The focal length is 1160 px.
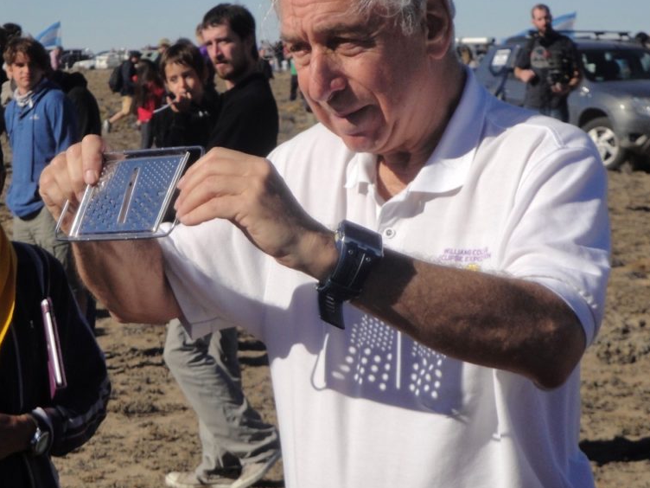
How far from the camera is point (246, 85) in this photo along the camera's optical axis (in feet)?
17.7

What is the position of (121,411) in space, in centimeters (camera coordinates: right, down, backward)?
(-119, 98, -675)

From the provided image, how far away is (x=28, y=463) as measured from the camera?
9.14 feet

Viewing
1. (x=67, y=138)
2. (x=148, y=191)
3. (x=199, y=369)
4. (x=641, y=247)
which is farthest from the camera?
(x=641, y=247)

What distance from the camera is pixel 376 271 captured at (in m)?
1.67

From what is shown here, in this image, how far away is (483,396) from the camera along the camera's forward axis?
192 cm

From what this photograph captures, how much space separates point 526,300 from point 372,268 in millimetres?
235

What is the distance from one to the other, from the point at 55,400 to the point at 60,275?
12.9 inches

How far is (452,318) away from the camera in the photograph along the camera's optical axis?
5.47 feet

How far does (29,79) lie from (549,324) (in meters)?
5.56

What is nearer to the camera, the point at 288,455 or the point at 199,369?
the point at 288,455

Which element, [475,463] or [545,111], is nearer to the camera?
[475,463]

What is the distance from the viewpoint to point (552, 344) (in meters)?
1.72

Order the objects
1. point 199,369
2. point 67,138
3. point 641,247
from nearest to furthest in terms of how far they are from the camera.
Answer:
point 199,369 → point 67,138 → point 641,247

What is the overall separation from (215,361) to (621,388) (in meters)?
2.88

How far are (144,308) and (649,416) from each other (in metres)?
4.90

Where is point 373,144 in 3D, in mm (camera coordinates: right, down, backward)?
(85, -172, -2016)

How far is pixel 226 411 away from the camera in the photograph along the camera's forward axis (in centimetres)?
534

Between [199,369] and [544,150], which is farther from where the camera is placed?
[199,369]

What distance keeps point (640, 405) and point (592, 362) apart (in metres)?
0.90

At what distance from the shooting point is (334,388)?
203cm

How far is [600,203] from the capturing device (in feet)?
6.32

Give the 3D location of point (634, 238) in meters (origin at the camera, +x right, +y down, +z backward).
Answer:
(3.13, -0.06, -11.74)
